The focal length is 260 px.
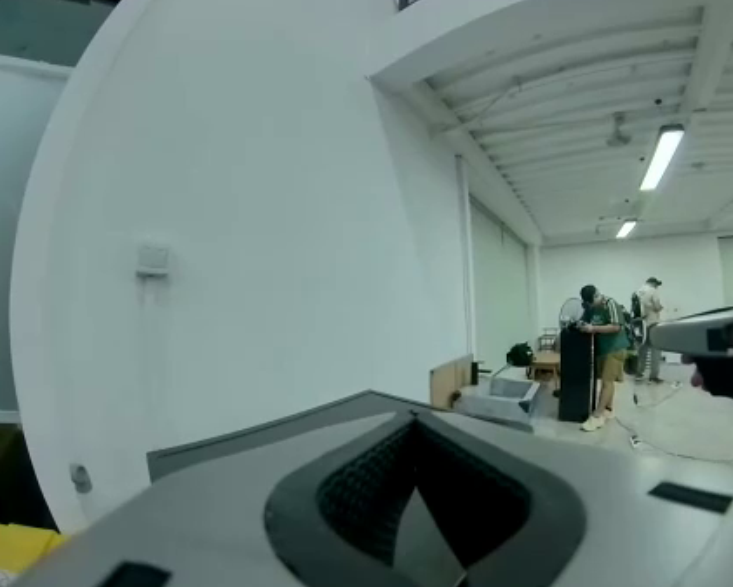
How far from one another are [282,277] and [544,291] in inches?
224.32

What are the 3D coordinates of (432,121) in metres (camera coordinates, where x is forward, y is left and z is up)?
(1.691, -0.459, 1.292)

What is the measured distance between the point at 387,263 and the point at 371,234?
0.570 feet

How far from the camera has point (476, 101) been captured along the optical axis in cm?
163.2

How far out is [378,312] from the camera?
1.255 metres

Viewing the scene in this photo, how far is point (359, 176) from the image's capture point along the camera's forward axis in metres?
1.188

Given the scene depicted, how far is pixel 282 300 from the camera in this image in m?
0.901

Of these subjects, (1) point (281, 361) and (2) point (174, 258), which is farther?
(1) point (281, 361)

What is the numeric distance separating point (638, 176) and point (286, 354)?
416.2 centimetres

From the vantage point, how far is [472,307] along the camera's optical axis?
204.1cm

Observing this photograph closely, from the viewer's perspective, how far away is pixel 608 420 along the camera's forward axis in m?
2.068

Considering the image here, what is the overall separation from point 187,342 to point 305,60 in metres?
1.216

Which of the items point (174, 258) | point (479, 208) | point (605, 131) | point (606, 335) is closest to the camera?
point (174, 258)

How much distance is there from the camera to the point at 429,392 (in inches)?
61.22

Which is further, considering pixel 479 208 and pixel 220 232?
pixel 479 208

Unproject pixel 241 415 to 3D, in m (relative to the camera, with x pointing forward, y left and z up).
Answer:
(0.764, 0.398, -0.378)

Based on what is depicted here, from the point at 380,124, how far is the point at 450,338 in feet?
4.798

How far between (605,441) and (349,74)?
11.839 ft

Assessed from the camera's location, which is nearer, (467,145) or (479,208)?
(467,145)

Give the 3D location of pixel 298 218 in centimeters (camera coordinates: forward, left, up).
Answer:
(95.1, 25.5, 27.4)

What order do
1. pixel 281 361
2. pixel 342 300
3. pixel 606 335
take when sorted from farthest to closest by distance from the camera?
pixel 606 335, pixel 342 300, pixel 281 361

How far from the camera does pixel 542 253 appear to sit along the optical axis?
4.935 metres

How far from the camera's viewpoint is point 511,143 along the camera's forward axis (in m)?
2.093
